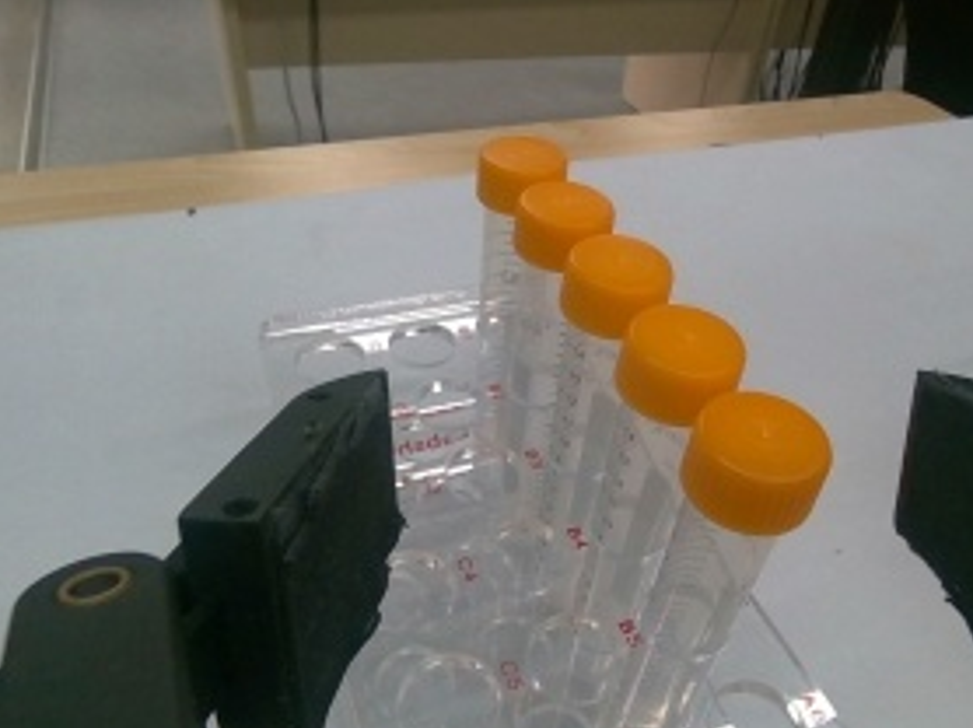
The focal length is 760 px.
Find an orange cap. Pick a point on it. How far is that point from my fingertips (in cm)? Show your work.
Where the fingertips would meet: pixel (637, 423), depth ≈ 11.2 cm
Orange cap: pixel (757, 453), depth ≈ 10.9 cm
Forward = object depth - fingertip depth = 10.9 - 11.2 = -0.3 cm
Right of the fingertips ≈ 1.7 cm
Down from the fingertips ≈ 0.4 cm
Distance = √(forward² + right² + down²) = √((-0.3)² + 1.7² + 0.4²) = 1.8 cm
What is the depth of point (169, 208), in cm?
40.2
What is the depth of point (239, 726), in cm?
7.1
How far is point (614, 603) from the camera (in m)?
0.151
